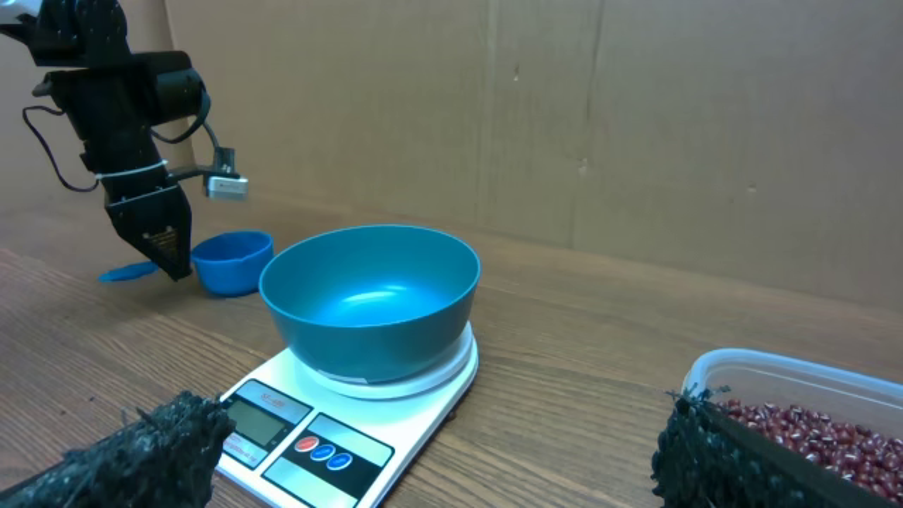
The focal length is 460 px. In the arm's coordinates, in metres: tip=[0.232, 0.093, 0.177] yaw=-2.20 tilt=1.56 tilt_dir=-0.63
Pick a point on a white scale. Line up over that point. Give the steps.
White scale: pixel (328, 439)
Going straight down, the gripper lands: below the picture
Error right in the picture: about -0.079 m
Error up in the picture: about 0.153 m
Picture right, in the arm's axes = (cos(yaw), sin(yaw)) = (cos(-2.20), sin(-2.20)) = (-0.589, -0.808)
Picture up, in the arm's axes = (-sin(yaw), cos(yaw)) = (0.808, -0.589)
Move = error right * picture right + error up * picture up = -0.079 * (-0.589, -0.808) + 0.153 * (0.808, -0.589) = (0.170, -0.026) m
New position = tip + move = (0.232, 0.093) + (0.170, -0.026) = (0.402, 0.067) m
Length of the move = sqrt(0.170^2 + (-0.026)^2) = 0.172 m
Lined up already (within 0.02 m)? 0.172 >= 0.02, so no
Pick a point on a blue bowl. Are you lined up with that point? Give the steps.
Blue bowl: pixel (368, 289)
Going straight down, the gripper lands: below the picture
Error right in the picture: about -0.074 m
Error up in the picture: about 0.305 m
Picture right, in the arm's axes = (cos(yaw), sin(yaw)) = (cos(-2.20), sin(-2.20)) = (-0.589, -0.808)
Picture up, in the arm's axes = (-sin(yaw), cos(yaw)) = (0.808, -0.589)
Move = error right * picture right + error up * picture up = -0.074 * (-0.589, -0.808) + 0.305 * (0.808, -0.589) = (0.290, -0.120) m
New position = tip + move = (0.232, 0.093) + (0.290, -0.120) = (0.522, -0.027) m
Length of the move = sqrt(0.290^2 + (-0.120)^2) = 0.314 m
Lined up (within 0.02 m)? 0.314 >= 0.02, so no
